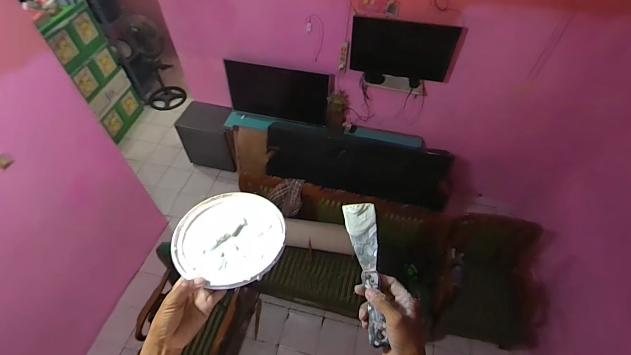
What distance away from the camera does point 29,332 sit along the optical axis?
1.742m

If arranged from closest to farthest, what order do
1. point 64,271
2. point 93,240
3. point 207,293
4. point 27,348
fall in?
1. point 207,293
2. point 27,348
3. point 64,271
4. point 93,240

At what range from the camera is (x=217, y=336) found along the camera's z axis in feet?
7.689

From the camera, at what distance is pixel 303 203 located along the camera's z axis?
2.806 meters

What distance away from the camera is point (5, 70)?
73.89 inches

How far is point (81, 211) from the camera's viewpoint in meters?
2.308

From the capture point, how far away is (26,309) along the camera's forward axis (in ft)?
5.733

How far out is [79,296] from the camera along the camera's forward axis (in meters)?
2.001

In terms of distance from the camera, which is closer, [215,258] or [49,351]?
[215,258]

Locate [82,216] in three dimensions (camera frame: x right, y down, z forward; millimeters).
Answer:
(-1641, 272, 2307)

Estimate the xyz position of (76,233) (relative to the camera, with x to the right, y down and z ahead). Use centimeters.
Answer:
(-159.1, 37.0, 218.0)

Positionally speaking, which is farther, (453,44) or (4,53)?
(453,44)

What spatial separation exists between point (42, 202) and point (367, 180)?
224.6 cm

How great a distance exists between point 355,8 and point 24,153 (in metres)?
2.456

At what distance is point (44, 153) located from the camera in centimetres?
214.0

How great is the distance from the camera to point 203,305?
507 millimetres

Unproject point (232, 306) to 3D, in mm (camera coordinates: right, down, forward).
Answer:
(-609, 940, 2392)

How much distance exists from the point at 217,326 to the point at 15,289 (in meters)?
1.184

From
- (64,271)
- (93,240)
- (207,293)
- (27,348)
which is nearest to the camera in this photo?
(207,293)

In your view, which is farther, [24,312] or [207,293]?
[24,312]

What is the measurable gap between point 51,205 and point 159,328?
88.92 inches

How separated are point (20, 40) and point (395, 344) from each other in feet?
8.399

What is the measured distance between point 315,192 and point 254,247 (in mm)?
2215
